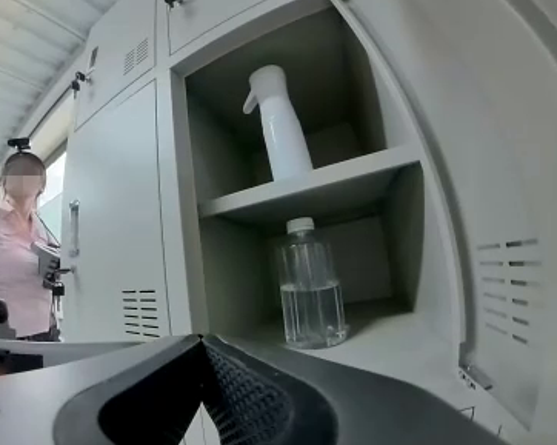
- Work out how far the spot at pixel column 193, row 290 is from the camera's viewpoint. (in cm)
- 23.7 centimetres
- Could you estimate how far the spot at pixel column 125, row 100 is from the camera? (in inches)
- 11.7 inches
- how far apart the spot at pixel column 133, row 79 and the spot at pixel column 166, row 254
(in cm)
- 31.1 centimetres
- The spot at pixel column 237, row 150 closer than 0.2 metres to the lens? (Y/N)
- N
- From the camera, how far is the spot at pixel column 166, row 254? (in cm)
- 24.0 centimetres
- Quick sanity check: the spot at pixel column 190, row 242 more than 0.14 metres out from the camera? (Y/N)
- Y
